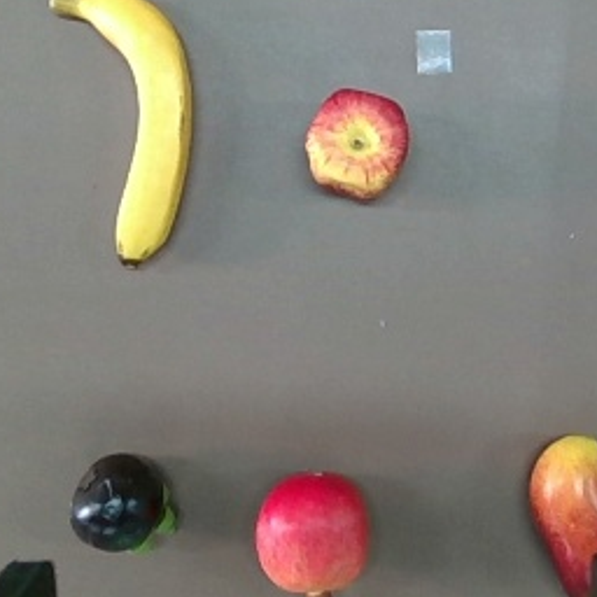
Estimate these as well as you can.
Question: To set a sponge in the opposite half of the image from the small dark fruit @ column 120, row 502, should the robot put it in the right or left half?
Answer: Right

Question: Is the yellow banana closer to the image's left edge than to its right edge?
Answer: Yes

Question: In the camera's view, which way would the elongated red-yellow fruit @ column 584, row 518 need to slide to line up with the yellow banana: right or left?
Answer: Left

Question: If this photo were printed mirror-reversed across a two-page spread, which page would the elongated red-yellow fruit @ column 584, row 518 be on, right or left?
Answer: Left

Question: To tow the small dark fruit @ column 120, row 502 over to the apple, which way should the robot drag it, left or right?
Answer: Right

